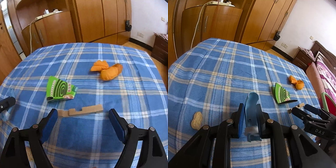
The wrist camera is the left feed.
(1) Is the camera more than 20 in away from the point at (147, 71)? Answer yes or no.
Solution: no
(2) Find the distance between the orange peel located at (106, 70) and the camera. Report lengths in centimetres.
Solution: approximately 15.0 cm
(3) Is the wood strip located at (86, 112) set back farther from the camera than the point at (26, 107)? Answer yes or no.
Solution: no
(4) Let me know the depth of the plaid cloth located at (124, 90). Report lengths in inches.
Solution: approximately 5.6 in
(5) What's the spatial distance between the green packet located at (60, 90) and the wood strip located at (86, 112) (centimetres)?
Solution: approximately 6.8 cm
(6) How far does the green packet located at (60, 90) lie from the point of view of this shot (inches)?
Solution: approximately 6.0 in
